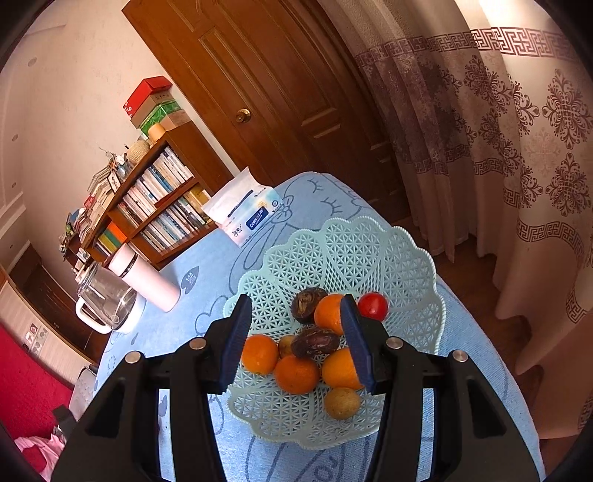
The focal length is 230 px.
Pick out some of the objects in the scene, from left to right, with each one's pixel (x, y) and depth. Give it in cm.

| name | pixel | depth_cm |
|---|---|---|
| book | [112, 227] | 135.8 |
| glass electric kettle | [117, 306] | 43.5 |
| pink thermos bottle | [133, 270] | 35.6 |
| red cardboard box | [147, 87] | 71.7 |
| book | [148, 177] | 104.4 |
| book | [159, 164] | 98.8 |
| book | [180, 175] | 102.8 |
| wooden bookshelf | [209, 172] | 102.2 |
| white tissue pack | [243, 204] | 42.7 |
| orange fruit | [259, 356] | 18.7 |
| orange fruit | [294, 375] | 16.3 |
| dark purple fruit | [303, 306] | 22.0 |
| dark purple fruit | [312, 340] | 16.0 |
| orange fruit | [327, 315] | 18.7 |
| orange fruit | [338, 370] | 14.7 |
| light blue plastic basket | [357, 257] | 23.1 |
| red tomato | [373, 305] | 18.1 |

